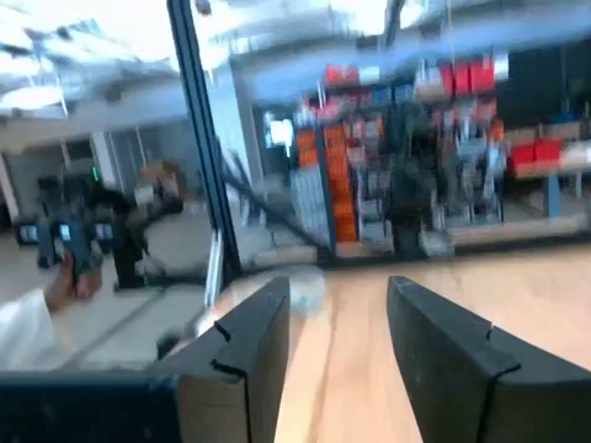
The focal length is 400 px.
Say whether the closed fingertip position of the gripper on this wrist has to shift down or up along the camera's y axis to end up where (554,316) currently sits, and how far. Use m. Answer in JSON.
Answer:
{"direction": "down", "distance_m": 0.099}

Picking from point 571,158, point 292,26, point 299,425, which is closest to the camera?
point 299,425

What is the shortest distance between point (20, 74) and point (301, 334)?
5270 millimetres

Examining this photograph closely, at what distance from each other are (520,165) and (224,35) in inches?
124.53

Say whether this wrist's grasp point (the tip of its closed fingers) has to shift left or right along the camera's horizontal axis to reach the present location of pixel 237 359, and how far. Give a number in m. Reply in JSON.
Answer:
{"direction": "left", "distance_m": 0.020}

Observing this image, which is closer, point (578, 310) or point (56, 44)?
point (578, 310)

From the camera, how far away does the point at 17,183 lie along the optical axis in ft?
15.872

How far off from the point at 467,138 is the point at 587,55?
2.934m

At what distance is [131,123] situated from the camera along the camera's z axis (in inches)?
186.80

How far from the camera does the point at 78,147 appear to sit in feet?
15.690

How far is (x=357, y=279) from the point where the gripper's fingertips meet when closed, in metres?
0.623

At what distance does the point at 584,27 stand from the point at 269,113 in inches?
126.02

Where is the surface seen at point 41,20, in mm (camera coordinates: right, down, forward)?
(-2416, -1911, 3762)

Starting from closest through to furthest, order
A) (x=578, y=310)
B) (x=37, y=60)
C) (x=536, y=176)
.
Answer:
1. (x=578, y=310)
2. (x=536, y=176)
3. (x=37, y=60)

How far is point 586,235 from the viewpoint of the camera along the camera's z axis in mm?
683

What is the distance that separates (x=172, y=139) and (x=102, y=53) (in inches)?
45.61

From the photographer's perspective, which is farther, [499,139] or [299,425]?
[499,139]

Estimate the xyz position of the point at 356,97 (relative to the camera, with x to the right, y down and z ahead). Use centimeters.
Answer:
(52.4, -106.1, 340.7)

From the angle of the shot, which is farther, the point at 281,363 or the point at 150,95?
the point at 150,95

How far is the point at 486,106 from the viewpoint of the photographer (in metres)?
2.050

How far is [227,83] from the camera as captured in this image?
4150 mm

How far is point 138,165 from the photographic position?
4.813 metres

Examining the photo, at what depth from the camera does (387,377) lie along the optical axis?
42.5cm

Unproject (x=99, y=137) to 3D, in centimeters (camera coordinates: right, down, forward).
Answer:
(-235.5, -101.0, 476.1)

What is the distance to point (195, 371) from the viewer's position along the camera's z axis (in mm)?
57

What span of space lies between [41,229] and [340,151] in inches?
81.42

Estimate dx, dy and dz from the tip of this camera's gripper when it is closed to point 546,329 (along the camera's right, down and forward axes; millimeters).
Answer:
(283, 108, 351)
